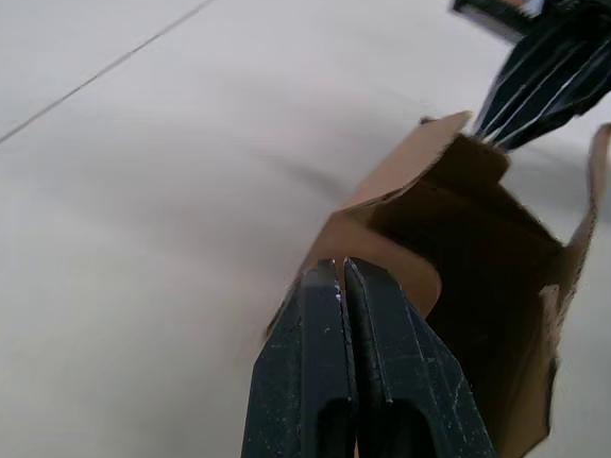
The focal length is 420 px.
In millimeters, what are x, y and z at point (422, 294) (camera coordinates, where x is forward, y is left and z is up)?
(104, -29, -17)

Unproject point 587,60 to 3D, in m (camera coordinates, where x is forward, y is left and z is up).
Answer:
(0.145, -0.098, 0.059)

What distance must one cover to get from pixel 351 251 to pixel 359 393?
0.04 metres

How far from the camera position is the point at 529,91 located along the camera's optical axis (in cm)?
14.2

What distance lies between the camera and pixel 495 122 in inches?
5.44

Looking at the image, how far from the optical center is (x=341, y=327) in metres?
0.07

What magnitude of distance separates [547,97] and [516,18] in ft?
0.16

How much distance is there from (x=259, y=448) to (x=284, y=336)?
1.9cm

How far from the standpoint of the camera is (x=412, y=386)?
0.190 feet

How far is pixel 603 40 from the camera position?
14.7cm

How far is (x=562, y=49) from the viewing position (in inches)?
5.86

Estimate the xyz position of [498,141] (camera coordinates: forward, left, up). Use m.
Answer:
(0.135, -0.063, 0.028)

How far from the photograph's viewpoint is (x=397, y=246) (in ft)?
0.35

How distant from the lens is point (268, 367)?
6.4cm

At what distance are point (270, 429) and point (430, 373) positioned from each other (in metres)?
0.02

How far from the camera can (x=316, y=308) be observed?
0.07 meters
